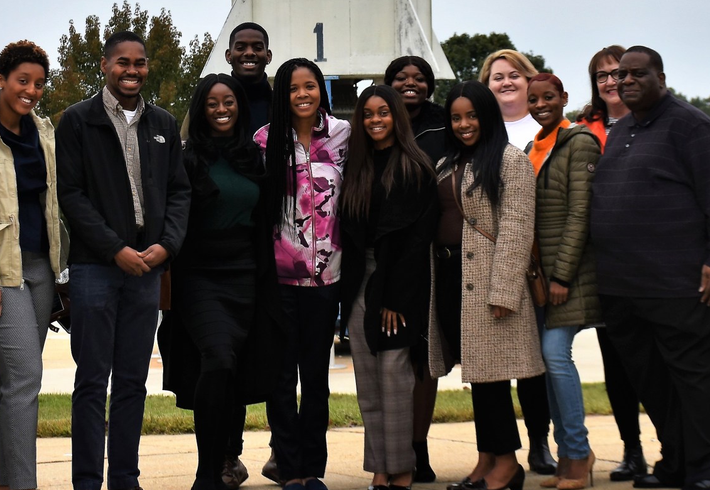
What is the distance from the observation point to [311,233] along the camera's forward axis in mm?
6655

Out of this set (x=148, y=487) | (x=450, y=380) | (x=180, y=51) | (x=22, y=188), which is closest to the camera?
(x=22, y=188)

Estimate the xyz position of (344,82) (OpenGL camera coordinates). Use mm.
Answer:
(-108, 1641, -14496)

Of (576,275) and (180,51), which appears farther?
(180,51)

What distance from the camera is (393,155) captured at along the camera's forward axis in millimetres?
6722

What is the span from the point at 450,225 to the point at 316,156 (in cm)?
72

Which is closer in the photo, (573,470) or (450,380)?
(573,470)

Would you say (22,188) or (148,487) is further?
(148,487)

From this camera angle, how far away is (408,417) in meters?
6.77

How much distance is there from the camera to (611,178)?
6.77 m

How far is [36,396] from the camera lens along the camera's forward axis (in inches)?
233

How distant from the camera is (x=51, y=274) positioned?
608 cm

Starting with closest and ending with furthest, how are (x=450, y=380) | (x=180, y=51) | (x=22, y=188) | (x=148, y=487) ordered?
(x=22, y=188)
(x=148, y=487)
(x=450, y=380)
(x=180, y=51)

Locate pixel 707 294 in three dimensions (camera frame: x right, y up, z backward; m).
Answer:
(1.61, -0.22, -6.58)

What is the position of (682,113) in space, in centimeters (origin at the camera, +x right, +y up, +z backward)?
(152, 61, -667)

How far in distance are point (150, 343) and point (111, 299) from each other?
1.20 feet

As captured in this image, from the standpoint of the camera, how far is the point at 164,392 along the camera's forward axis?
40.3 ft

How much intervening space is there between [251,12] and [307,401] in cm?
776

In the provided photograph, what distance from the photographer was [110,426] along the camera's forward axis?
624 centimetres

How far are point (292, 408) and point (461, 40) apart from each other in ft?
162

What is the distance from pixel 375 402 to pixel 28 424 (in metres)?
1.68

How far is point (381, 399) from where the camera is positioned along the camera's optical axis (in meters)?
6.77

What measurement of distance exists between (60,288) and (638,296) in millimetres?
2629
